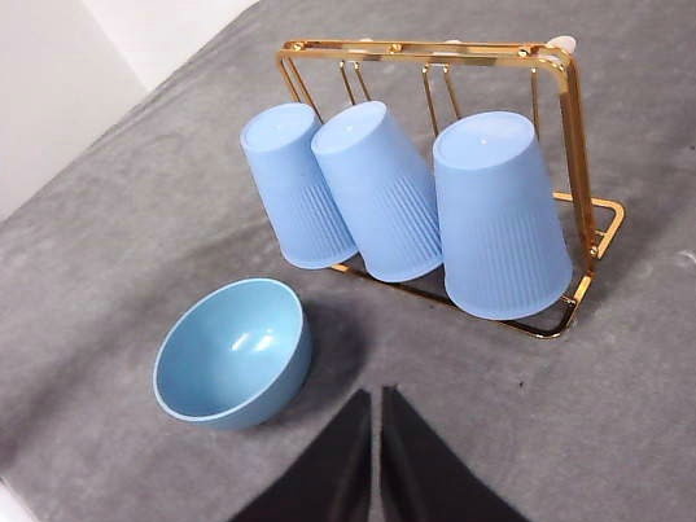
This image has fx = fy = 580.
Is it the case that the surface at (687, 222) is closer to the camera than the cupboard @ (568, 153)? No.
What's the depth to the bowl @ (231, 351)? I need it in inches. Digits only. 18.7
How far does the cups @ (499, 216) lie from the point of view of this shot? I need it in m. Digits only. 0.316
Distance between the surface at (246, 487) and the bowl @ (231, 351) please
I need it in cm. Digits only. 11.1
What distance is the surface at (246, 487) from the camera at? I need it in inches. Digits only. 16.0
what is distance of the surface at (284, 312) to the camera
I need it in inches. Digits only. 18.0
